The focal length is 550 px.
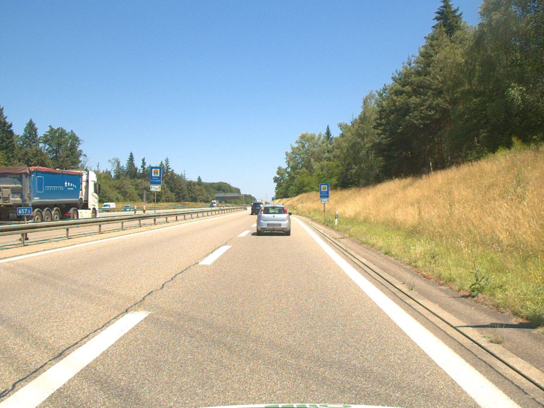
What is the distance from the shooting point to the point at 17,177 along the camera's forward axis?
28.8 m

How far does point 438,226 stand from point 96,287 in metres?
12.3

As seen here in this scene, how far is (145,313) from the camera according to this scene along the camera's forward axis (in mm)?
7763

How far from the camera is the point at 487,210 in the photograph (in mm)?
16637

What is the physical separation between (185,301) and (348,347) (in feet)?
12.0

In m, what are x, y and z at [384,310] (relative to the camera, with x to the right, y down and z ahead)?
(1.66, 1.50, 8.12)

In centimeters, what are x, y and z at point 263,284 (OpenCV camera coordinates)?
(-16, 146, 1048)

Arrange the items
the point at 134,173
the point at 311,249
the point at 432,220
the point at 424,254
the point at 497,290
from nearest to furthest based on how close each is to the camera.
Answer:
the point at 497,290 < the point at 424,254 < the point at 311,249 < the point at 432,220 < the point at 134,173

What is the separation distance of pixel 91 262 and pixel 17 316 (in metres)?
6.87

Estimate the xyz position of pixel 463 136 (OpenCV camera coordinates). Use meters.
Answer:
(13.51, -4.58, 38.58)

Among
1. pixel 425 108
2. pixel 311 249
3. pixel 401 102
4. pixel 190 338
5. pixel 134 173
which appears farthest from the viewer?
pixel 401 102

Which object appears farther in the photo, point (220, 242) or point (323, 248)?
point (220, 242)

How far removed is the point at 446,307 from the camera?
816 centimetres

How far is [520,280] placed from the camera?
9.29m

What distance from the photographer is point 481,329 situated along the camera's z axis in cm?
659

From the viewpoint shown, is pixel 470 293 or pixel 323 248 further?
pixel 323 248

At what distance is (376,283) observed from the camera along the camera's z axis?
10727 mm

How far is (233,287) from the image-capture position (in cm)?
1016

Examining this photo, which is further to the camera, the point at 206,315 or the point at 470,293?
the point at 470,293

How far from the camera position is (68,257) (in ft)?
52.8

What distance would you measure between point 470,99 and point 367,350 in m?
36.8

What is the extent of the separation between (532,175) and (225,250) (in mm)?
10534

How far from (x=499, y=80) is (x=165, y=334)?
34.4 m
